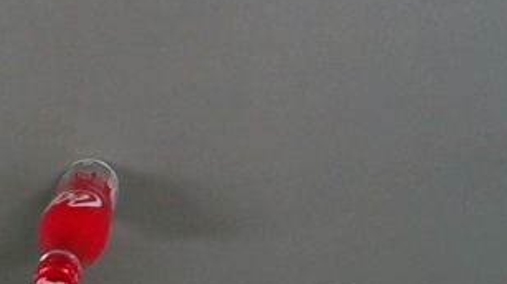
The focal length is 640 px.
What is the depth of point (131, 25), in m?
0.564
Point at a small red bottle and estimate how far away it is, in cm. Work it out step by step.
Location: (75, 227)
Edge pixels: (42, 215), (103, 245)
Span in pixels = sqrt((103 - 42)^2 + (245 - 215)^2) = 68 px
Physical span ≈ 5.1 cm
Distance = focal length * physical span / span in pixels = 640 * 5.1 / 68 = 48.0 cm
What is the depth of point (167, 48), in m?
0.568
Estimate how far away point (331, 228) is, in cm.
60.1
